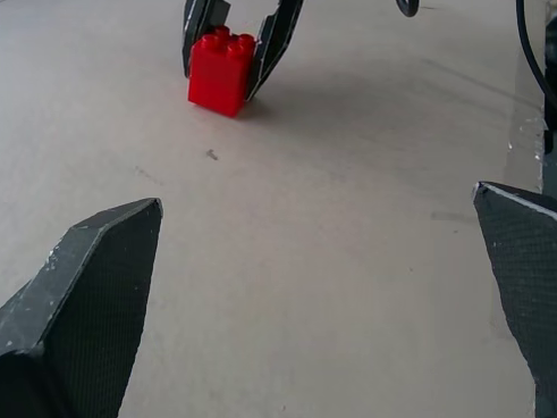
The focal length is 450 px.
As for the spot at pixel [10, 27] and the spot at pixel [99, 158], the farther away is the spot at pixel [10, 27].
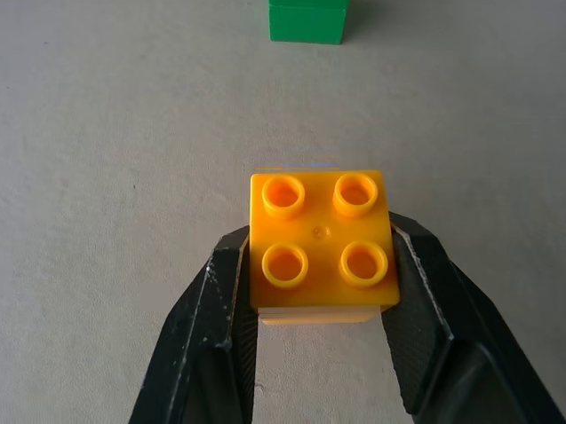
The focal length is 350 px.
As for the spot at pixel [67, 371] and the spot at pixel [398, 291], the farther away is the spot at pixel [67, 371].
